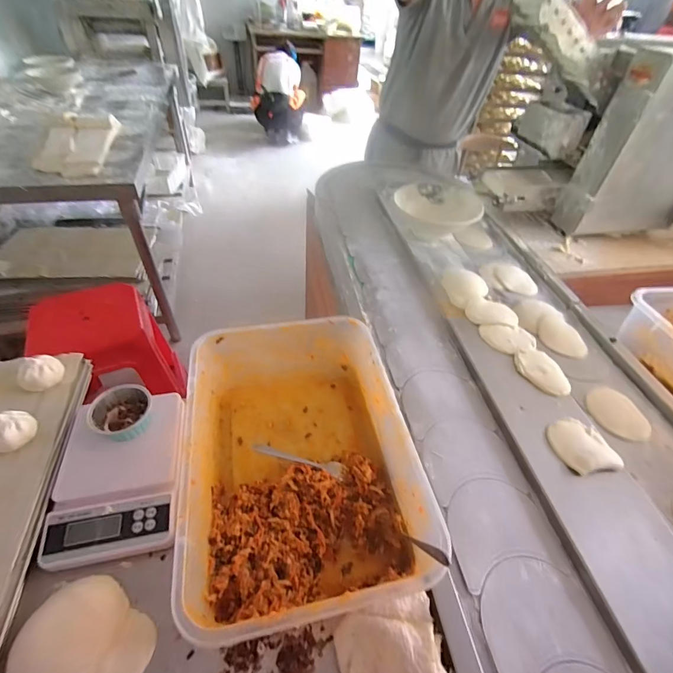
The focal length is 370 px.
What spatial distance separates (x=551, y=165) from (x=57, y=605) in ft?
4.553

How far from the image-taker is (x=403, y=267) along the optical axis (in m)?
0.872

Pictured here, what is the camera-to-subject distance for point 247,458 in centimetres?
56.0

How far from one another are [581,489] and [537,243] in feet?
2.221

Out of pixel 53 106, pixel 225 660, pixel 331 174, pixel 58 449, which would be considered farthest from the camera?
pixel 53 106

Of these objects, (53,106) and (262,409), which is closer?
(262,409)

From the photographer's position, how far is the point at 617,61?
88.0 cm

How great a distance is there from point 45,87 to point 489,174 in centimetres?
227.4

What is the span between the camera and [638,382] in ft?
2.185

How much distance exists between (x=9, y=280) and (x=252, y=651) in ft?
5.333

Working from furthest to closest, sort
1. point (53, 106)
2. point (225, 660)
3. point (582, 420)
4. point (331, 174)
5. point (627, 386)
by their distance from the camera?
point (53, 106)
point (331, 174)
point (627, 386)
point (582, 420)
point (225, 660)

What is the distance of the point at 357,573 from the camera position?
45.8cm

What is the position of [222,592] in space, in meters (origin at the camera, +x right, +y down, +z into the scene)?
(-0.126, 0.282, 0.406)

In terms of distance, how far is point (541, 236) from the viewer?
993mm

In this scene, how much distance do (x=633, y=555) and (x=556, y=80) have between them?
1071 mm

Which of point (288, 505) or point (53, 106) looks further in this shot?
point (53, 106)

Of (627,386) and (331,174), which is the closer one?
(627,386)

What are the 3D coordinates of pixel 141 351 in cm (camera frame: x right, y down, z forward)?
(-57.8, 4.5, 109.3)

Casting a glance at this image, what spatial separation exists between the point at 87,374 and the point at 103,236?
3.696 feet

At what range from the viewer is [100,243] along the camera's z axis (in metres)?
1.496

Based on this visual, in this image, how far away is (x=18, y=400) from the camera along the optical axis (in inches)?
22.52

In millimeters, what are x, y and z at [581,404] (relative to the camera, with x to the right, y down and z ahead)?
(417, 116, 629)

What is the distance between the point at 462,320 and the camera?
2.402ft
